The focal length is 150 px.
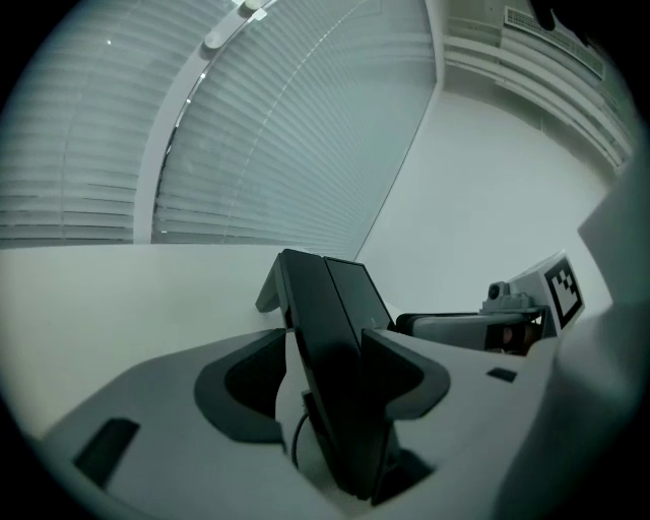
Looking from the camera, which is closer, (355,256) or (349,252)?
(349,252)

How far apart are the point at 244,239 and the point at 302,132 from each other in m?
0.301

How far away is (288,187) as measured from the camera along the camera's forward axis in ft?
1.243

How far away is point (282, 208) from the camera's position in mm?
404

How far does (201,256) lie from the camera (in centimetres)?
21.3

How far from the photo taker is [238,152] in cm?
23.6

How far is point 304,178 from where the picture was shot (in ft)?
1.310

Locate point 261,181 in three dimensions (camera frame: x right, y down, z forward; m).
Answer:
(-0.143, -0.176, 0.311)

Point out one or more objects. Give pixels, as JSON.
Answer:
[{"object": "telephone", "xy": [339, 387]}]

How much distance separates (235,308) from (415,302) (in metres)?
1.065

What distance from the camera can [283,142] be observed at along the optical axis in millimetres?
293

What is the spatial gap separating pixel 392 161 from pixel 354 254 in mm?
635

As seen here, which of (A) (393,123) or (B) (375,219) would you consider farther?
(B) (375,219)

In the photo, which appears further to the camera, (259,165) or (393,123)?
(393,123)

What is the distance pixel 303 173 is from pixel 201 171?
25.4 cm

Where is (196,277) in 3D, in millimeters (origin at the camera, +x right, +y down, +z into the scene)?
(-177, 26, 175)

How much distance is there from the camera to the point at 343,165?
0.489 m

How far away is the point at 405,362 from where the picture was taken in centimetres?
5.1
